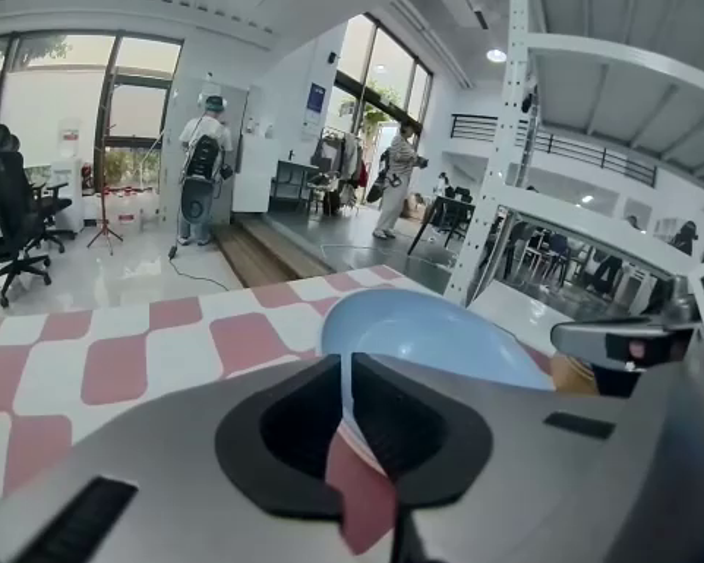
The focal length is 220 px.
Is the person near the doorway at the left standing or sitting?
Standing
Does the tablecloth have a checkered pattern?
Yes, it does
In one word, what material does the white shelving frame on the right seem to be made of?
Metal
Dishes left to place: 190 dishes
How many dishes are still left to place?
190 dishes
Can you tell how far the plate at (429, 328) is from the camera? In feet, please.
1.0 ft
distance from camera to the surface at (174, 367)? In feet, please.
0.6 ft
